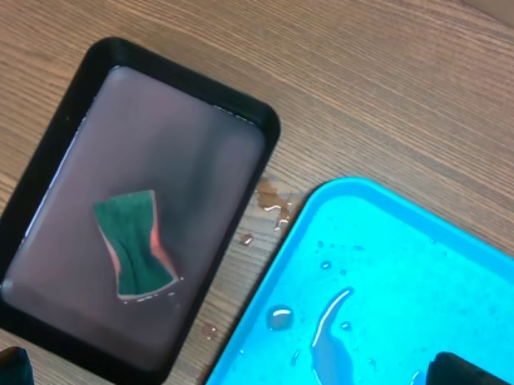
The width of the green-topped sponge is 4.5 cm.
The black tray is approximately 18.9 cm in width.
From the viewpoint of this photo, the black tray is 38.1 cm away.
